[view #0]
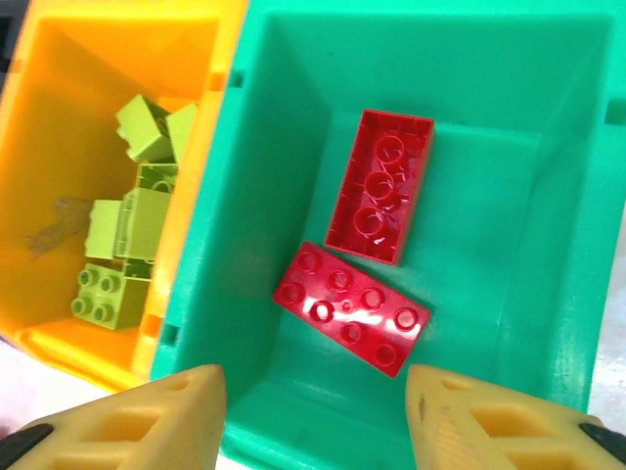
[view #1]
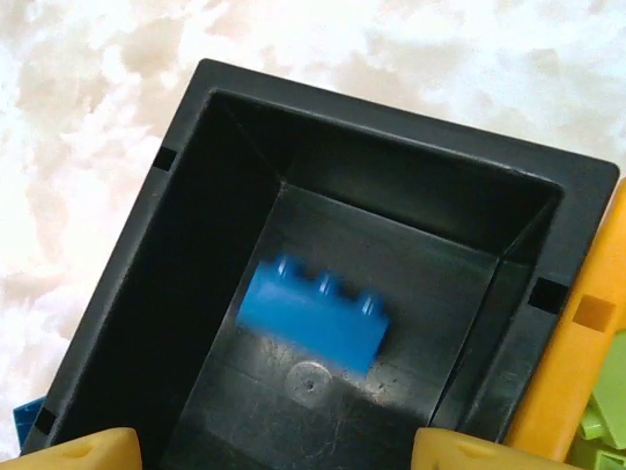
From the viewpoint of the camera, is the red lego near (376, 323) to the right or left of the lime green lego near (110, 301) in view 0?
right

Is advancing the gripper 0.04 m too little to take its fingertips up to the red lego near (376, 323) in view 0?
yes

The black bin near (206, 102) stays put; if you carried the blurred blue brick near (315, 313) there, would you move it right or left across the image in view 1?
left

